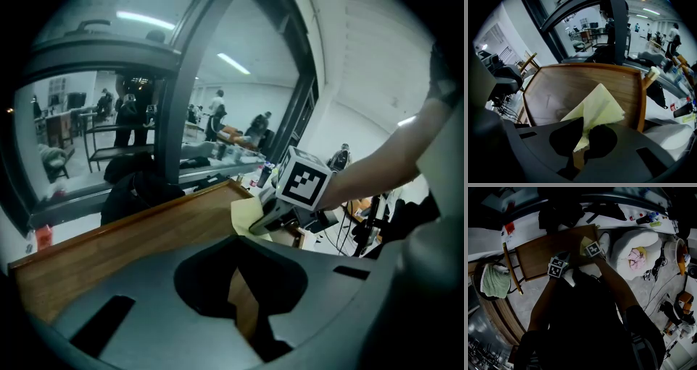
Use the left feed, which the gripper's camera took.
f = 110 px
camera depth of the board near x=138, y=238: 14.1 centimetres
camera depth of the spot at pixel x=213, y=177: 78.3 centimetres
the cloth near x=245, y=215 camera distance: 24.9 centimetres
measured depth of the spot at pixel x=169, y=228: 18.4 centimetres
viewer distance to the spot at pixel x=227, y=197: 31.5 centimetres
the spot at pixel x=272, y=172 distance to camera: 105.6 centimetres
